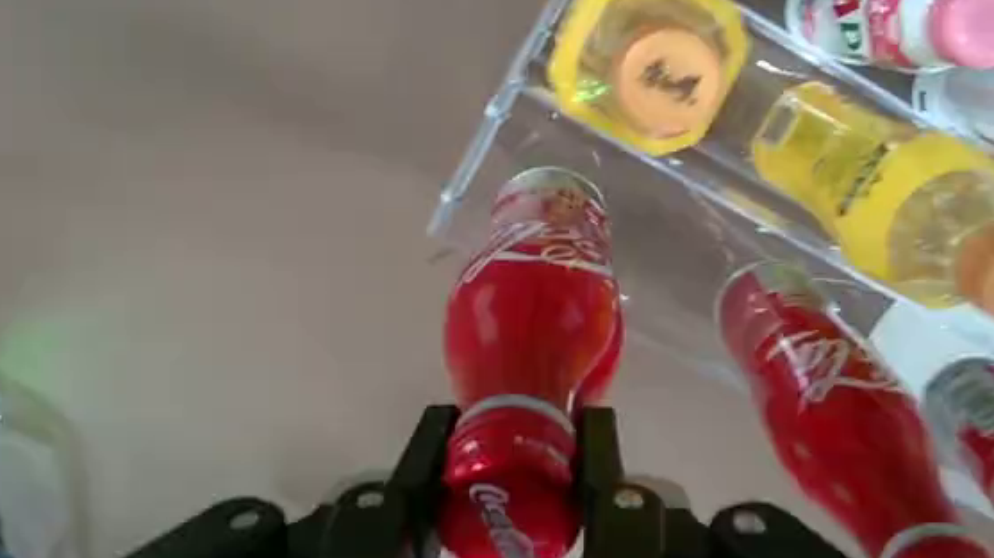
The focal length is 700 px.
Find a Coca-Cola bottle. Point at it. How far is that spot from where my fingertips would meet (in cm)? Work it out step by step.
Where the fingertips would meet: at (521, 442), depth ≈ 15.6 cm
Coca-Cola bottle: at (532, 318), depth ≈ 16.8 cm
Forward = object depth − fingertip depth = 16.8 − 15.6 = 1.2 cm
Right of the fingertips ≈ 0.2 cm
Down from the fingertips ≈ -2.7 cm
Straight-line distance = √(forward² + right² + down²) = √(1.2² + 0.2² + (-2.7)²) = 3.0 cm
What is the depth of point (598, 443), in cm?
13.0
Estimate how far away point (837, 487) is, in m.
0.22
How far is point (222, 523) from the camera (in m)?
0.10
